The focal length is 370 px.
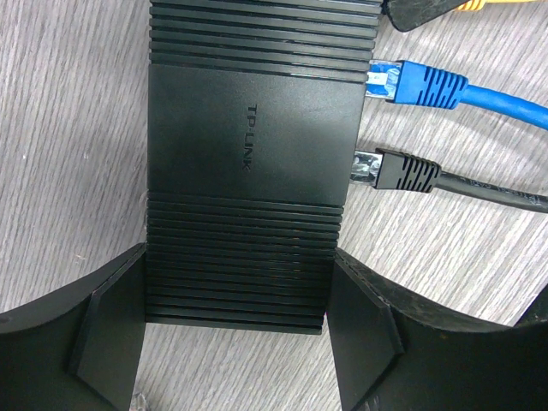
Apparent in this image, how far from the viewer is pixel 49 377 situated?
0.066 meters

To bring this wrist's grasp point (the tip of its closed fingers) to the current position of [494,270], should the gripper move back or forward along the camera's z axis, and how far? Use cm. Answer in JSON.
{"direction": "forward", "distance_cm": 2.2}

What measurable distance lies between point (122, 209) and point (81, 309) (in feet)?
0.226

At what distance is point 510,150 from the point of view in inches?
6.02

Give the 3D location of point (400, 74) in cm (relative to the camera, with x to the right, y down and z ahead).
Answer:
(3.9, -4.1, 12.0)

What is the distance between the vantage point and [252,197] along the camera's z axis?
0.118 metres

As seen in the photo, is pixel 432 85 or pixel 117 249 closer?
pixel 432 85

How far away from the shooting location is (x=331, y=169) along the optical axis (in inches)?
4.65

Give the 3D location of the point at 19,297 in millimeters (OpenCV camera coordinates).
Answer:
(-111, 40, 151)

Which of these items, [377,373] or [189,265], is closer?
[377,373]

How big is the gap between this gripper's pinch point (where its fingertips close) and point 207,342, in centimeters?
5.1

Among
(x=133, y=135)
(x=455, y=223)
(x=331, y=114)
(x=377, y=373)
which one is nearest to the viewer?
(x=377, y=373)

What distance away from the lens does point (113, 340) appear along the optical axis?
0.100m

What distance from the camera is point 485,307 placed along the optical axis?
176 mm

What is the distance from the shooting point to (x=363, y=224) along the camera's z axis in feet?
0.514

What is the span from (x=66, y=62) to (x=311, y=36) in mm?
86

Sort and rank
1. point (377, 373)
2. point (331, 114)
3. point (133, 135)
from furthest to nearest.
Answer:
point (133, 135), point (331, 114), point (377, 373)

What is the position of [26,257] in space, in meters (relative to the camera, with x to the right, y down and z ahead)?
(-0.103, 0.022, 0.145)

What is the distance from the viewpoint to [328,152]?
0.116m

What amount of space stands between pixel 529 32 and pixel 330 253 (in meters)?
0.107

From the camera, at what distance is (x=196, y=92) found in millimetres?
107

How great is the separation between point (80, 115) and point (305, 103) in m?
0.083

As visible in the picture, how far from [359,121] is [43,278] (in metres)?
0.141

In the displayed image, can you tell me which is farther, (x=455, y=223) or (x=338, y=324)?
(x=455, y=223)

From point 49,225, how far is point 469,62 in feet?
0.567

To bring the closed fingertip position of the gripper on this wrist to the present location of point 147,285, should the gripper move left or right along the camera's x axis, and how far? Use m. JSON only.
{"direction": "left", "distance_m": 0.027}

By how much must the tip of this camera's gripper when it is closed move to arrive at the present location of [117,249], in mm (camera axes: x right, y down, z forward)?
(-49, 0, 0)
